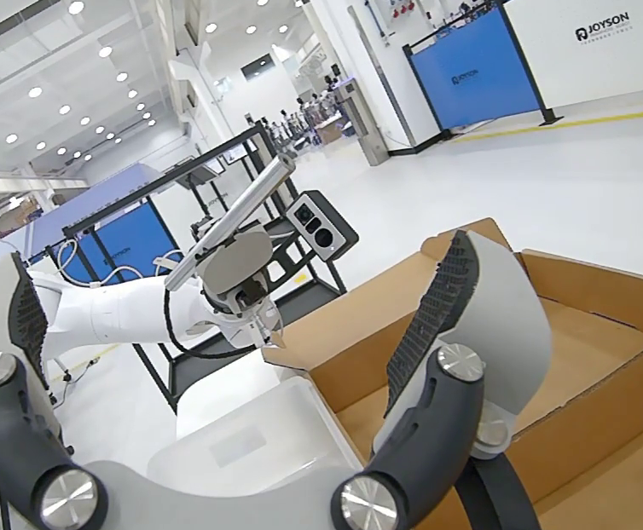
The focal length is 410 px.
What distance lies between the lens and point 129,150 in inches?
217.64

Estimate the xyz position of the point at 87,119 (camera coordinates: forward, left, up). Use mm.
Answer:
(5468, 3468, 2107)

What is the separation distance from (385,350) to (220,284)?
11.49 inches

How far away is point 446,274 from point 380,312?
0.52 metres

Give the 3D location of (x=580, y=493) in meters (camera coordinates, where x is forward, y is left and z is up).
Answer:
(0.352, -0.193, -0.173)

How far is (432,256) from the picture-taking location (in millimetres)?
755

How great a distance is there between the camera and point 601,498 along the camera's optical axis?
1.124ft

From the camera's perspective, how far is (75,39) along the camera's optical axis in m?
4.55

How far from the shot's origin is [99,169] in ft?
17.83

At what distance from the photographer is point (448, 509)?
34.0 cm

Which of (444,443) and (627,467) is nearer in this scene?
(444,443)

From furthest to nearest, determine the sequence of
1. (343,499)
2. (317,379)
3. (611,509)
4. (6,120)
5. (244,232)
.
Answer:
(6,120) > (317,379) > (611,509) > (244,232) > (343,499)

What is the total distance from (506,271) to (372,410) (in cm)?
44.9

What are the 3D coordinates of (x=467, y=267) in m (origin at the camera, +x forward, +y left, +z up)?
(0.101, -0.032, -0.001)

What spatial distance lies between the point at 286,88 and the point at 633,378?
18.011 feet

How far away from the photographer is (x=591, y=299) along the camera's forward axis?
50.5cm

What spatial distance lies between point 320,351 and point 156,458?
9.28 inches

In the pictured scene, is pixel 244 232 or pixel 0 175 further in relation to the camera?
pixel 0 175

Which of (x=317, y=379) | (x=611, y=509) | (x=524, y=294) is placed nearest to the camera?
(x=524, y=294)

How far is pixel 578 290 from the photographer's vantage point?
518mm

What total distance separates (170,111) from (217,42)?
1.21m

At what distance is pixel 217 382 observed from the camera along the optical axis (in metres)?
0.71

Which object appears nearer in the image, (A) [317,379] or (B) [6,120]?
(A) [317,379]
